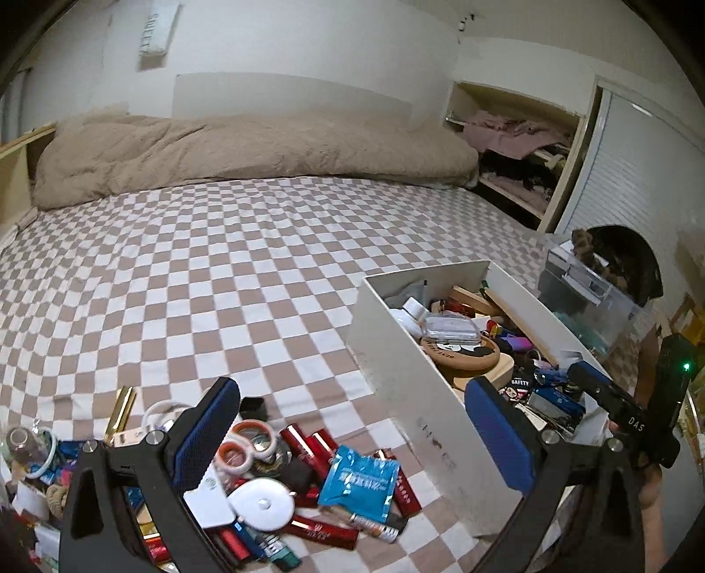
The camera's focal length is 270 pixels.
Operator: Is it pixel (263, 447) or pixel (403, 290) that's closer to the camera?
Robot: Pixel (263, 447) is nearer the lens.
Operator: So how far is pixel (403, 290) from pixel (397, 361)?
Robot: Approximately 109 mm.
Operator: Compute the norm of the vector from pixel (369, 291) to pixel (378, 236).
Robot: approx 375 mm
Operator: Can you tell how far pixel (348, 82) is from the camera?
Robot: The depth is 936 mm.
